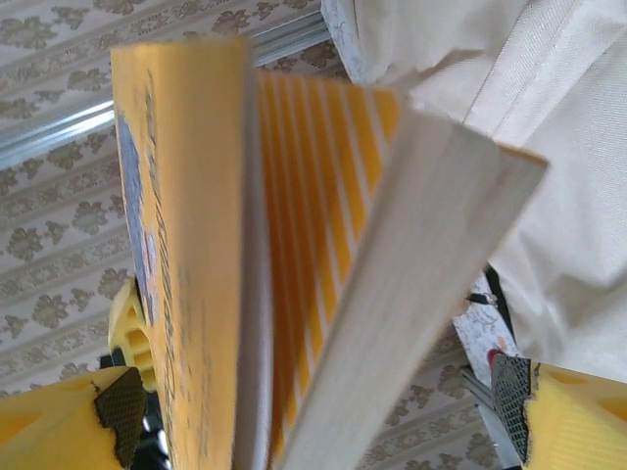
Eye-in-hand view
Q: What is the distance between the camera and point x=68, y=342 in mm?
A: Close to 731 millimeters.
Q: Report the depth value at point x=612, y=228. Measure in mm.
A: That's 192 millimeters.
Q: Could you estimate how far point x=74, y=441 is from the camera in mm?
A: Maybe 70 millimeters.
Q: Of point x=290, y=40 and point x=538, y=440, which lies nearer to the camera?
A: point x=538, y=440
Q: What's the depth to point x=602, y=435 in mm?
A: About 62 millimeters from the camera.
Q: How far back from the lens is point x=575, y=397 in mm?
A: That's 70 millimeters.
